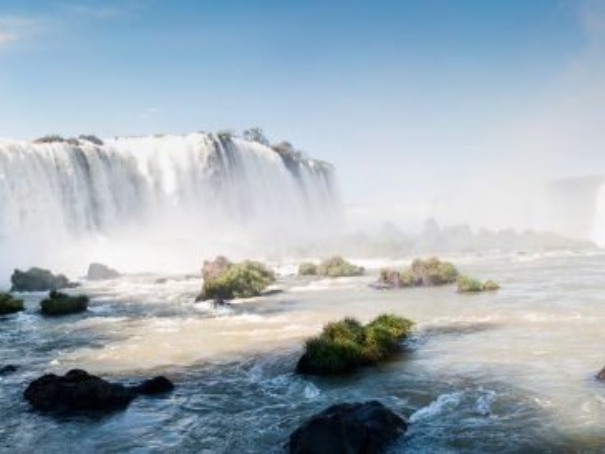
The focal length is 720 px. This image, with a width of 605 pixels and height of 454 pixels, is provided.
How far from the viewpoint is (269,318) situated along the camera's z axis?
27.9 m

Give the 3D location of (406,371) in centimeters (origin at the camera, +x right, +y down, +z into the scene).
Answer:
(257, 357, 1747)

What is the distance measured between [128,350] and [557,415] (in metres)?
13.7

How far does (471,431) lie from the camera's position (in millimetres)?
12464

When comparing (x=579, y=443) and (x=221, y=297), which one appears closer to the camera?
(x=579, y=443)

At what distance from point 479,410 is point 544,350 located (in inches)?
238

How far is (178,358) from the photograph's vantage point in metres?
20.7

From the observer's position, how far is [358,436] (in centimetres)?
1145

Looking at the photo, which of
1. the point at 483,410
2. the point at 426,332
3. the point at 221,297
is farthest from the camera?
the point at 221,297

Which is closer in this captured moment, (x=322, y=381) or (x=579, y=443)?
(x=579, y=443)

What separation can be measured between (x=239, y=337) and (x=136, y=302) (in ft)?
41.6

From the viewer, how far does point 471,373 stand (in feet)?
54.9

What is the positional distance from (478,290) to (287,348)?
1626 cm

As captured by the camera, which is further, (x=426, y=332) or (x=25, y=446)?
(x=426, y=332)

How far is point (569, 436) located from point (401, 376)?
5.65 meters

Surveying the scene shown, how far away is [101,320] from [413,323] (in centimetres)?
1278

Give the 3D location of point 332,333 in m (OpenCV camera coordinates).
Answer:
(0.83, 2.86, 19.33)

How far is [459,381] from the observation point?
16.0m

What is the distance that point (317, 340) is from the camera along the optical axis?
60.9 feet

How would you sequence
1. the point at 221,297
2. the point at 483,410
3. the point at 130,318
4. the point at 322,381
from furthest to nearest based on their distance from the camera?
the point at 221,297 > the point at 130,318 > the point at 322,381 > the point at 483,410

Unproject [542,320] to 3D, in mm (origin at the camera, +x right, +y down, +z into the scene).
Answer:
(8384, 3293, 24150)

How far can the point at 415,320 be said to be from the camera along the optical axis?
2591cm

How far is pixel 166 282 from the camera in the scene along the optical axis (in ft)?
151
